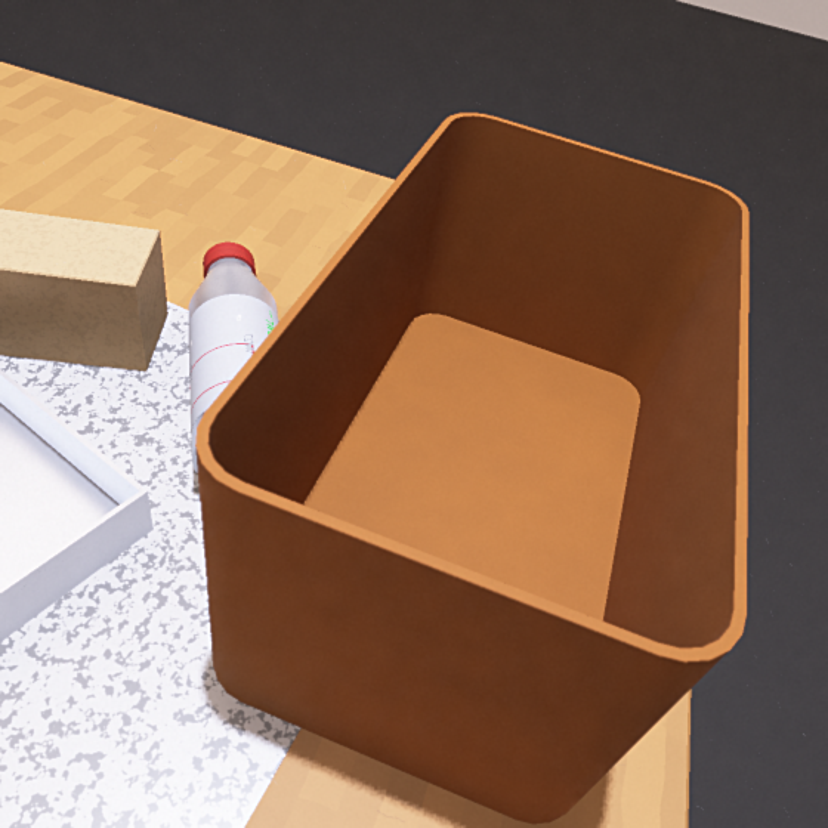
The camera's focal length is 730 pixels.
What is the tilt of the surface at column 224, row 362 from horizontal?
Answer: 19 degrees
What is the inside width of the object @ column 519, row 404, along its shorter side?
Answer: 5.8 inches
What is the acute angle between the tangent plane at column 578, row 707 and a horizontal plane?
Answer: 90 degrees
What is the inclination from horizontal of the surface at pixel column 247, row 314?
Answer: 14 degrees
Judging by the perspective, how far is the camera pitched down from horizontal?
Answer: 45 degrees
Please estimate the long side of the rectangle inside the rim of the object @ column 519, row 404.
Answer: 10.5 inches
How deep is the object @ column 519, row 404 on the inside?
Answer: 5.1 inches
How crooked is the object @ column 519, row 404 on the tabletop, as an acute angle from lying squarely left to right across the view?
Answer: 71 degrees
